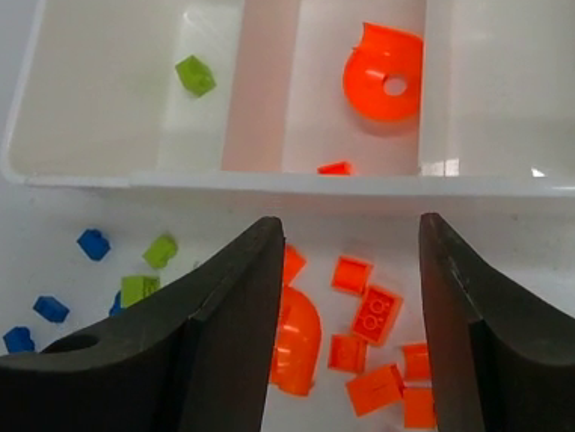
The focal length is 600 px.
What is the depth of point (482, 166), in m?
0.290
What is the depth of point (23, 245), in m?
0.349
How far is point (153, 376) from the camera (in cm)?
6.0
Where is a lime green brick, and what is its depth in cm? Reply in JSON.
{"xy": [192, 70], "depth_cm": 33.3}
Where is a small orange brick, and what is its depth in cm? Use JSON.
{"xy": [420, 402], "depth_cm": 25.7}
